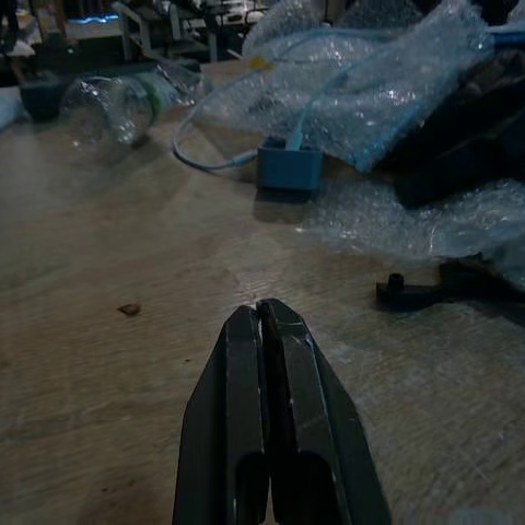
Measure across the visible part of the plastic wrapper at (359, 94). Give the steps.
True span ≈ 17.0 cm
Edges: (224, 124), (461, 73)
Apparent span = √((461 − 224)² + (124 − 73)²) = 242 px
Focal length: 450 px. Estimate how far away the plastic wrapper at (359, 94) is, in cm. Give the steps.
Distance from the camera = focal length × true span / apparent span = 450 × 17.0 / 242 = 31.6 cm
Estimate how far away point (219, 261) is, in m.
0.250
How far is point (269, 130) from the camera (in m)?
0.322
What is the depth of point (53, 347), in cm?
20.1
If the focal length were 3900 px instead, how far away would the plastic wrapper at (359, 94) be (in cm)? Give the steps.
Distance from the camera = focal length × true span / apparent span = 3900 × 17.0 / 242 = 274.0 cm
